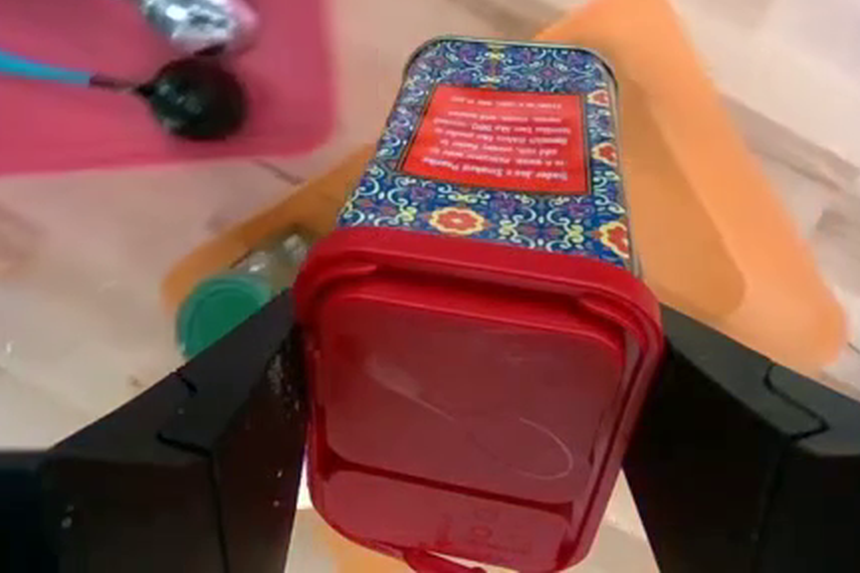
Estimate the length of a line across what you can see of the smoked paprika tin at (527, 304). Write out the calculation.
True size: about 4.3 cm
Edges: (297, 304), (655, 304)
Size in the image = 655 - 297 = 358 px
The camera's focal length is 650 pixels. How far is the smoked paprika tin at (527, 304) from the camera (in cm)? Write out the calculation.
Distance from the camera = focal length * true size / size in the image = 650 * 4.3 / 358 = 7.8 cm
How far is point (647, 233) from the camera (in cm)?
34.1
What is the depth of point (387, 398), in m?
0.08
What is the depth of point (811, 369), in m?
0.34
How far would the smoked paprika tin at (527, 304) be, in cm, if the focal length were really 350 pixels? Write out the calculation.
Distance from the camera = focal length * true size / size in the image = 350 * 4.3 / 358 = 4.2 cm
